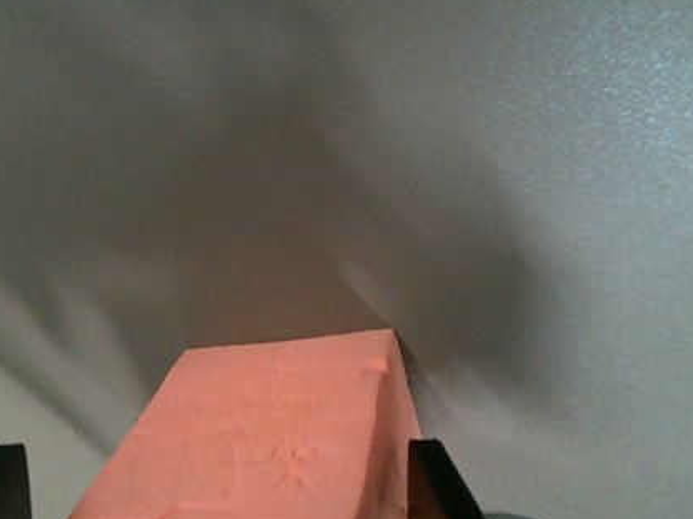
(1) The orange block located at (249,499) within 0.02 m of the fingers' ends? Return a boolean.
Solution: False
